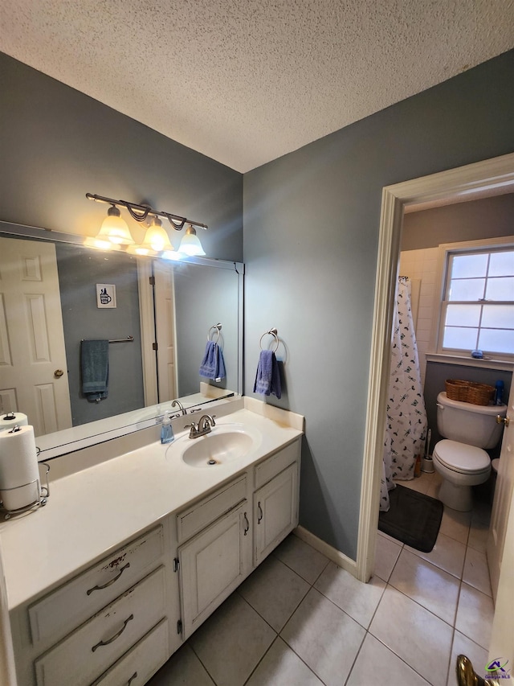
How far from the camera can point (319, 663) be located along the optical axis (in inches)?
45.8

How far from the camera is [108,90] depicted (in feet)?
3.78

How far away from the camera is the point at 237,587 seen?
1.41 metres

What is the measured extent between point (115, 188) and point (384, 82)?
48.7 inches

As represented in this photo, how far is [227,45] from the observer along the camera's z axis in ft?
3.12

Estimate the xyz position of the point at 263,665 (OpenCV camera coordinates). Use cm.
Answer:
(3, 136, 116)

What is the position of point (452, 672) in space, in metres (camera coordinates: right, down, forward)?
(0.80, 1.35, 1.12)

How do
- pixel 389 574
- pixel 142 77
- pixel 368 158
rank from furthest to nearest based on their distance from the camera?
pixel 389 574
pixel 368 158
pixel 142 77

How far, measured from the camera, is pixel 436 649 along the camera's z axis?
47.7 inches

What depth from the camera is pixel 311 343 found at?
5.26ft

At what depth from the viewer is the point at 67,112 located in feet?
3.73

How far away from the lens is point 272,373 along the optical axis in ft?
5.65

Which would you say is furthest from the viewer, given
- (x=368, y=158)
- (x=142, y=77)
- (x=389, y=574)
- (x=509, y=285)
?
(x=509, y=285)

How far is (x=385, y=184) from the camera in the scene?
4.14 feet

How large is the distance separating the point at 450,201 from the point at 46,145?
9.12 ft

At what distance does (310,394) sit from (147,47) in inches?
65.6

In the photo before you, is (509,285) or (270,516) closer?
(270,516)

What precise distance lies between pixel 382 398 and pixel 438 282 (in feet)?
5.67

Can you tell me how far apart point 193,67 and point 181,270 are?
0.88 metres

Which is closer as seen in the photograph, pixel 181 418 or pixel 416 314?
pixel 181 418

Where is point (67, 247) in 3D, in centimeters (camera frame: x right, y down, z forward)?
(-83, -42, 120)

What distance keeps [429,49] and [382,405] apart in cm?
140

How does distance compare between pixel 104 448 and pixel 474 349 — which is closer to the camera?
pixel 104 448
